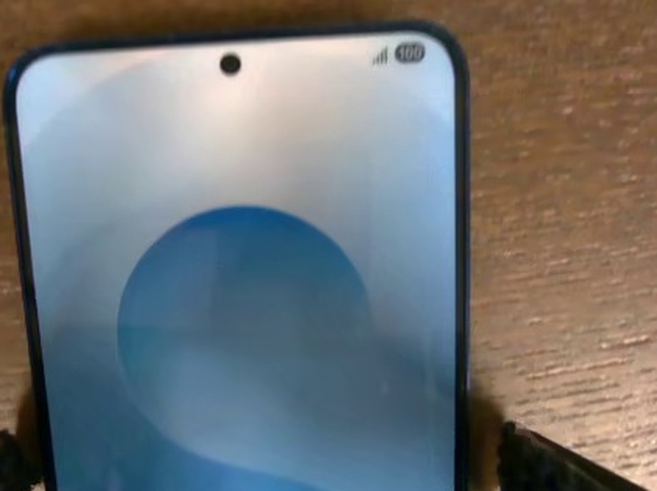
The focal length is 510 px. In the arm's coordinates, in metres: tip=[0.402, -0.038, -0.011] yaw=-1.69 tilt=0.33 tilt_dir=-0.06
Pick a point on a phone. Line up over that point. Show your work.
Phone: at (239, 164)
Going straight down, the gripper lands at: (261, 460)
Error right in the picture ≈ -0.003 m
Error up in the picture ≈ 0.054 m
Picture right, in the arm's axes = (cos(yaw), sin(yaw)) = (cos(-1.69), sin(-1.69)) = (-0.119, -0.993)
Picture up, in the arm's axes = (-sin(yaw), cos(yaw)) = (0.993, -0.119)
Move = error right × picture right + error up × picture up = -0.003 × (-0.119, -0.993) + 0.054 × (0.993, -0.119) = (0.054, -0.003) m
Target = tip + move = (0.402, -0.038) + (0.054, -0.003) = (0.456, -0.041) m
Length of the move = √(0.054² + (-0.003)²) = 0.054 m
Lined up before the move (within 0.02 m)? 0.054 ≥ 0.02, so no
